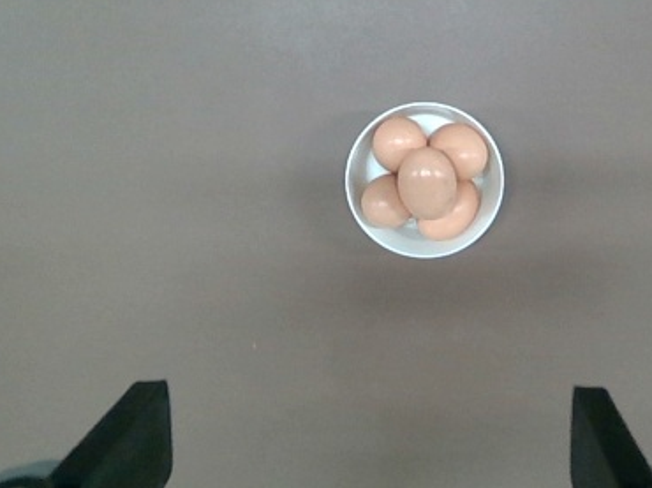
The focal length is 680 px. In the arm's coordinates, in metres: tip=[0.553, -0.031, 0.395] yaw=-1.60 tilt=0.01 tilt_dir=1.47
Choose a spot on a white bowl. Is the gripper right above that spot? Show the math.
White bowl: at (430, 115)
Going straight down, the gripper lands at: (407, 181)
Error right in the picture ≈ 0.018 m
Error up in the picture ≈ 0.045 m
Picture right, in the arm's axes = (cos(yaw), sin(yaw)) = (cos(-1.60), sin(-1.60)) = (-0.029, -1.000)
Picture up, in the arm's axes = (-sin(yaw), cos(yaw)) = (1.000, -0.029)
Move = error right × picture right + error up × picture up = 0.018 × (-0.029, -1.000) + 0.045 × (1.000, -0.029) = (0.044, -0.019) m
Target = tip + move = (0.553, -0.031) + (0.044, -0.019) = (0.597, -0.050) m
Length of the move = √(0.044² + (-0.019)²) = 0.048 m
Lined up (within 0.02 m)? 0.048 ≥ 0.02, so no
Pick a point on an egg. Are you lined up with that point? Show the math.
Egg: at (427, 177)
Going straight down, the gripper lands at: (407, 181)
Error right in the picture ≈ 0.014 m
Error up in the picture ≈ 0.003 m
Picture right, in the arm's axes = (cos(yaw), sin(yaw)) = (cos(-1.60), sin(-1.60)) = (-0.029, -1.000)
Picture up, in the arm's axes = (-sin(yaw), cos(yaw)) = (1.000, -0.029)
Move = error right × picture right + error up × picture up = 0.014 × (-0.029, -1.000) + 0.003 × (1.000, -0.029) = (0.003, -0.014) m
Target = tip + move = (0.553, -0.031) + (0.003, -0.014) = (0.556, -0.045) m
Length of the move = √(0.003² + (-0.014)²) = 0.014 m
Lined up (within 0.02 m)? 0.014 < 0.02, so yes
